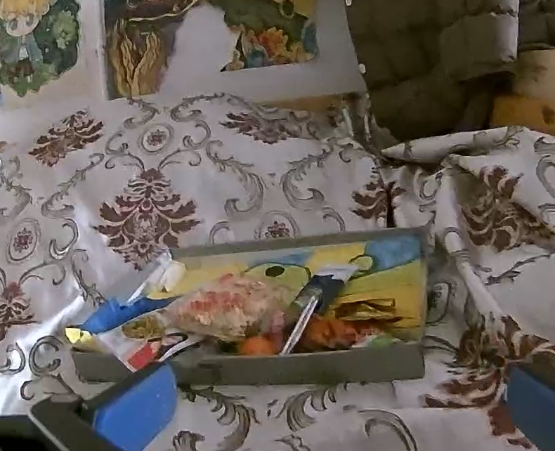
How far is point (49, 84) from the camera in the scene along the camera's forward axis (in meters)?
1.220

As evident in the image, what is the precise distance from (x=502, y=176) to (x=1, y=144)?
1231 mm

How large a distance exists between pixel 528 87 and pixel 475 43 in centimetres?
10.0

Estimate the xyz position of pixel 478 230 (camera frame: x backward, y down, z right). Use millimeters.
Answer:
(-560, 4, 226)

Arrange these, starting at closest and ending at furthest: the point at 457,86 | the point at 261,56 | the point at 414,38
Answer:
the point at 457,86, the point at 414,38, the point at 261,56

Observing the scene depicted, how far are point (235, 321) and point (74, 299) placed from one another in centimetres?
31.4

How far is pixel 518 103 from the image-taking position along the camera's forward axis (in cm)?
65.8

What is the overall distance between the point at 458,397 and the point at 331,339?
11.8cm

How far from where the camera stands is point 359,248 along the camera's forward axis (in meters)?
0.631

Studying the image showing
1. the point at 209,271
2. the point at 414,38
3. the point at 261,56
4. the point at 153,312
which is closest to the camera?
the point at 153,312

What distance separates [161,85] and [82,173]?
479mm

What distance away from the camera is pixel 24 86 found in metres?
1.218

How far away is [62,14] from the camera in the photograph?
3.858ft

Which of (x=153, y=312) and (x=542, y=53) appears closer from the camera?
(x=153, y=312)

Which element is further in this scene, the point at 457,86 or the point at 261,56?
the point at 261,56

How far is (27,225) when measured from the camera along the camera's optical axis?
0.743 m

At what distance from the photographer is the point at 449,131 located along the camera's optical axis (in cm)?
83.6

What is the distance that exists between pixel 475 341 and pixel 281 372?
16.4 cm

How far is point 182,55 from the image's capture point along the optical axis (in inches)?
48.09

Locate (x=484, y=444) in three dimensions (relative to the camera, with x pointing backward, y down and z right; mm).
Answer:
(-282, 135, 124)

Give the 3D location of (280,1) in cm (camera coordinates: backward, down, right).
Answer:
(-119.2, -54.5, -0.3)

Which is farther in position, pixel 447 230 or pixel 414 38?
pixel 414 38

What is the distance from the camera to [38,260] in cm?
70.1
